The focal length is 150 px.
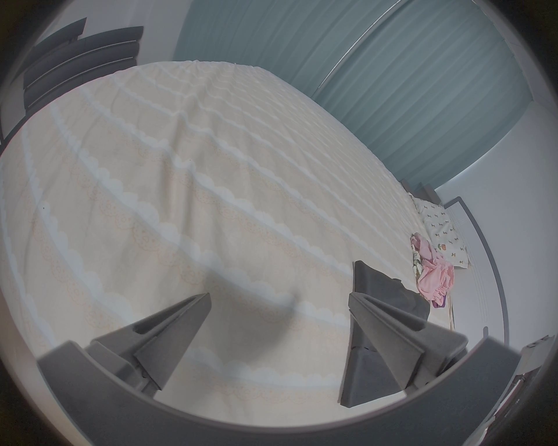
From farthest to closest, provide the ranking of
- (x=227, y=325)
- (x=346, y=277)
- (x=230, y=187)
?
(x=346, y=277), (x=230, y=187), (x=227, y=325)

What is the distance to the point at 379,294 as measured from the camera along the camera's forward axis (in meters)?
0.19

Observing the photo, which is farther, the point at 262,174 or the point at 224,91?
the point at 224,91

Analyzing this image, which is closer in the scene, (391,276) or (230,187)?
(230,187)

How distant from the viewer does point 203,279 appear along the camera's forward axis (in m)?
0.12

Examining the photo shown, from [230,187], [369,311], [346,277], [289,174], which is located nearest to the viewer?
[369,311]

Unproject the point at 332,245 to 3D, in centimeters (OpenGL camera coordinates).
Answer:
(8.4, -3.5, -22.5)

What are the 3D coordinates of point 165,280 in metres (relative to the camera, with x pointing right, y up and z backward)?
(-0.091, -0.046, -0.100)

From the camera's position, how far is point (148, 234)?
0.10m

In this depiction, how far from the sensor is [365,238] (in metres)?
0.29

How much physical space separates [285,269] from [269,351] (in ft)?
0.28

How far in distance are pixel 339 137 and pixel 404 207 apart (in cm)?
53.9

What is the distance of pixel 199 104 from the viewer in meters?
0.23

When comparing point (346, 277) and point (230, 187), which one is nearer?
point (230, 187)

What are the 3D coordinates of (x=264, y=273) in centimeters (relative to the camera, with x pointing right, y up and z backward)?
(-1.4, -5.2, -15.0)

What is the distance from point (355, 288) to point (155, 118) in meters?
0.41

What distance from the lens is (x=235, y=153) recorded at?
0.683 feet

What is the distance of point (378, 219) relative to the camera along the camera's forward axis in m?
0.38

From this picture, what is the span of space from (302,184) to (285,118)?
27.2cm

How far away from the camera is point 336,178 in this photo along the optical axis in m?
0.35

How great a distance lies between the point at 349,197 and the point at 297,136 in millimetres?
201

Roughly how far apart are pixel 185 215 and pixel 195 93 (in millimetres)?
306

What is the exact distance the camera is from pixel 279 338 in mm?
124
